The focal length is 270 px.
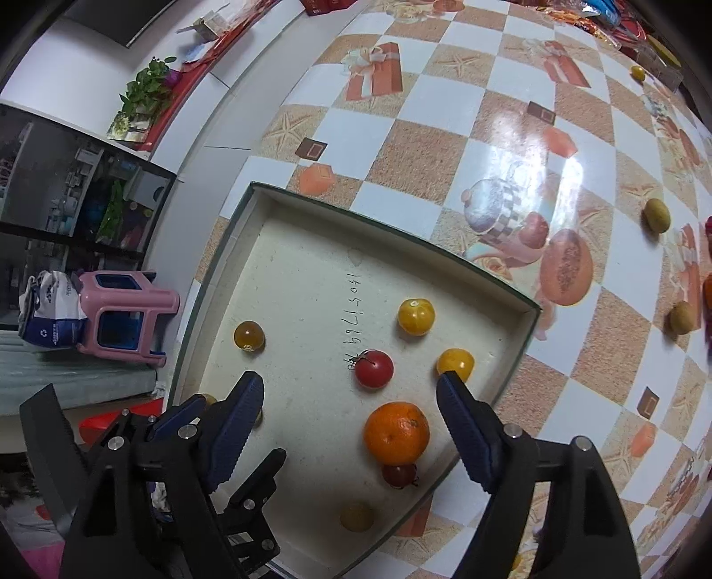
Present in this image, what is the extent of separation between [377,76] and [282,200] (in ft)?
0.520

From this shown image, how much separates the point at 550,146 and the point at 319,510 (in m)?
0.345

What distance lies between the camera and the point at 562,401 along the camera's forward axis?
0.132 m

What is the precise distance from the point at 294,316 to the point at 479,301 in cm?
12.7

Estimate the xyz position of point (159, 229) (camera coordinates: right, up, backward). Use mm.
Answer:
(-1006, 397, -1165)

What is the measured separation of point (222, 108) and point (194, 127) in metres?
0.212

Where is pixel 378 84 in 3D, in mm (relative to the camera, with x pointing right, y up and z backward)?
(27, 204, -194)

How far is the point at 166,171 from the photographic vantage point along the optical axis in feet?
3.380

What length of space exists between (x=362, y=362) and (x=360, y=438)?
60 millimetres

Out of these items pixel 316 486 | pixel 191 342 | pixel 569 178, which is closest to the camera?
pixel 569 178

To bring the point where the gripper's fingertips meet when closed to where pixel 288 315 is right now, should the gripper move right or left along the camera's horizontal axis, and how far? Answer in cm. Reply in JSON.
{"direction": "left", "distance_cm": 4.6}

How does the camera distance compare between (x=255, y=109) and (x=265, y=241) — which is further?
(x=255, y=109)

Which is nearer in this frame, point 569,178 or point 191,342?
point 569,178

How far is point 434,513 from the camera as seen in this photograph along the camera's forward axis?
15.3cm

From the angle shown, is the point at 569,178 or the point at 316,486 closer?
the point at 569,178

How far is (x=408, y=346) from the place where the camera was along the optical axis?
0.168m

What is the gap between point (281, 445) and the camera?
193 mm

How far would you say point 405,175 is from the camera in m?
0.182

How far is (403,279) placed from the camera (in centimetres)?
17.2

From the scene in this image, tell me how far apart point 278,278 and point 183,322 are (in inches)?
4.99

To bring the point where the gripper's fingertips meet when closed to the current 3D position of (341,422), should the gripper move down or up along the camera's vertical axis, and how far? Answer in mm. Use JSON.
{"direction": "down", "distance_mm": 46}

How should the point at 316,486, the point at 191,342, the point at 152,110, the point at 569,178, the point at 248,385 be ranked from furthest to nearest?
1. the point at 152,110
2. the point at 191,342
3. the point at 316,486
4. the point at 569,178
5. the point at 248,385

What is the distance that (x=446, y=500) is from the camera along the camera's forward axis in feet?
0.498

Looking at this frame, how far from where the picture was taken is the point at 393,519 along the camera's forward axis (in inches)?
6.31

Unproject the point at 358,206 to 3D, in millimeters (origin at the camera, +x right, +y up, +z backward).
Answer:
(6, 71, -193)

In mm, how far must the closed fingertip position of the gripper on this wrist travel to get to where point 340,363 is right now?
53

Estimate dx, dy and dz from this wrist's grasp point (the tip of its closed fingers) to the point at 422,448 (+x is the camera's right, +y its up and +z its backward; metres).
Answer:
(0.040, -0.045, -0.006)
